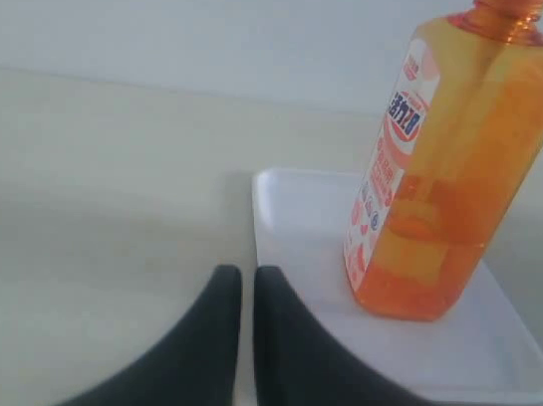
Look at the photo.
From the lens, point (x=40, y=310) is about 33.1 cm away.
Going straight from point (x=340, y=244) to point (x=15, y=285) covers 25.9 cm.
Straight-line distance, point (x=15, y=205) to point (x=40, y=310): 12.7 cm.
From the lens, point (x=340, y=244) is about 43.7 cm away.
The distance from the camera to point (x=482, y=299) comes out to 40.4 cm.
In camera coordinates, point (x=15, y=285) has a depth of 34.6 cm.
The range from the camera to point (x=294, y=331) is 9.2 cm.
